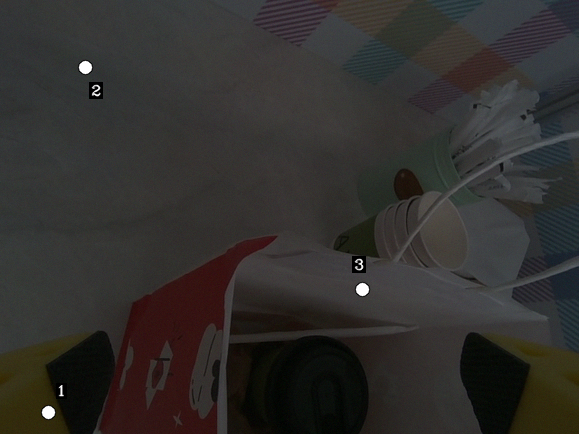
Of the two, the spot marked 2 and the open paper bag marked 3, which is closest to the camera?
the open paper bag marked 3
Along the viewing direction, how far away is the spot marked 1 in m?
about 0.071 metres
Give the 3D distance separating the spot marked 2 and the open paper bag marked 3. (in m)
about 0.359 metres
